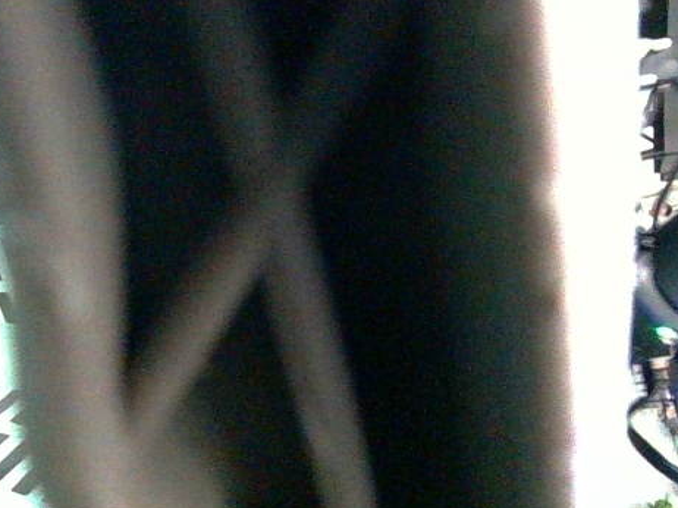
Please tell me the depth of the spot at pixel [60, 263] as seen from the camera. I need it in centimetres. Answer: 8.0 cm
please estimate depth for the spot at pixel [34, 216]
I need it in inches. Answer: 3.0 in
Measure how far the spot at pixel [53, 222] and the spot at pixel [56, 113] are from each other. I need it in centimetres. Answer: 1.5 cm
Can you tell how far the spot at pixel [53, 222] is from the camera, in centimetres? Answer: 7.9 cm
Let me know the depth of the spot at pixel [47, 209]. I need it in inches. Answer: 3.1 in
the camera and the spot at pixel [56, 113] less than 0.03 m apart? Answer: No
